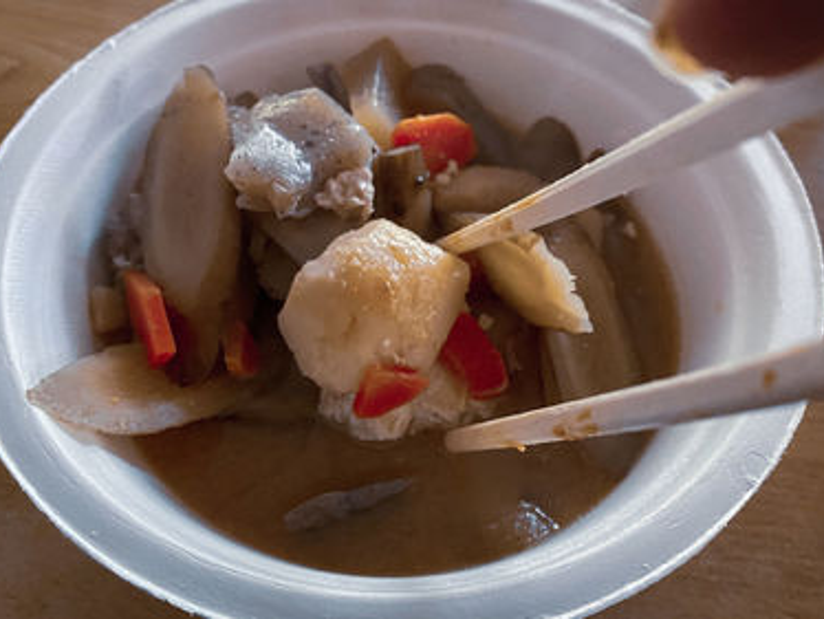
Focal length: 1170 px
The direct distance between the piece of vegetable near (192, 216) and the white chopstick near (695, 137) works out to 10 cm.
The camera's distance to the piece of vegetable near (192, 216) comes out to 23 cm.
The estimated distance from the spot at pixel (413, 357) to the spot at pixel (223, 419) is 4 cm.
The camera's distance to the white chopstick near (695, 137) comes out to 17 cm.
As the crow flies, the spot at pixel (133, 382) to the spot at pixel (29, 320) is 2 cm.
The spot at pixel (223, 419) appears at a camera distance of 23 cm.
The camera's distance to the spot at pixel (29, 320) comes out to 22 cm.
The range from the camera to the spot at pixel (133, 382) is 22 cm.
